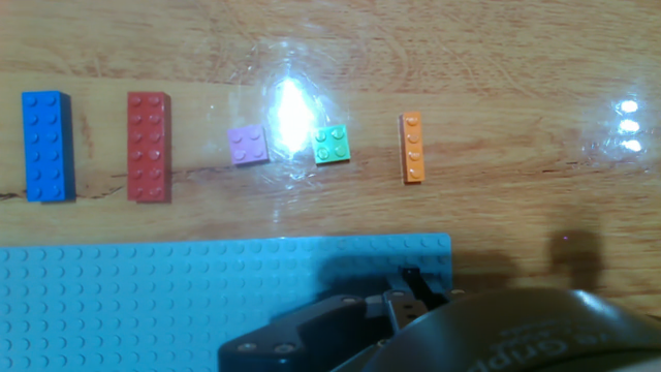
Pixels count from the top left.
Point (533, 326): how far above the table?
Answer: approx. 13.8 cm
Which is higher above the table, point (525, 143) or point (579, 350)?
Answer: point (579, 350)
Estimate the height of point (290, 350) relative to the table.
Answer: approx. 11.5 cm
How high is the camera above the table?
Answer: approx. 22.1 cm
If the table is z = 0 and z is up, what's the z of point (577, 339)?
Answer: approx. 14.4 cm
